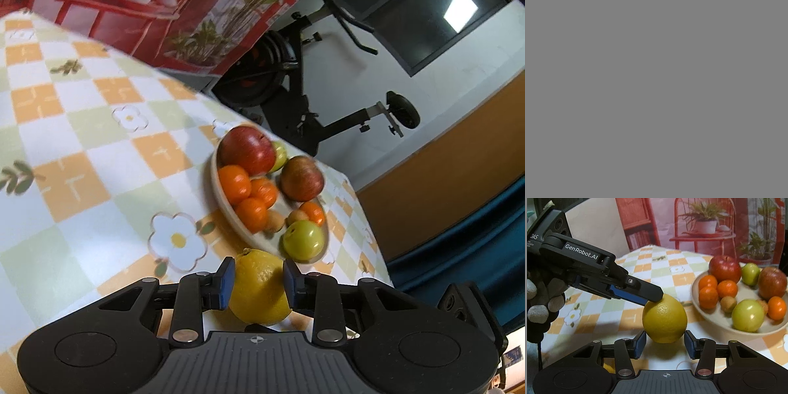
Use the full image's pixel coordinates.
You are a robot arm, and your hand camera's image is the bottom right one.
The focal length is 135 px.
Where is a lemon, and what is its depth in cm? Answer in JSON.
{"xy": [664, 319], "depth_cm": 12.9}
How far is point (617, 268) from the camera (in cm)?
11.5
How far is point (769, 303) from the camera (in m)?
0.166
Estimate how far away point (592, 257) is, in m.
0.097
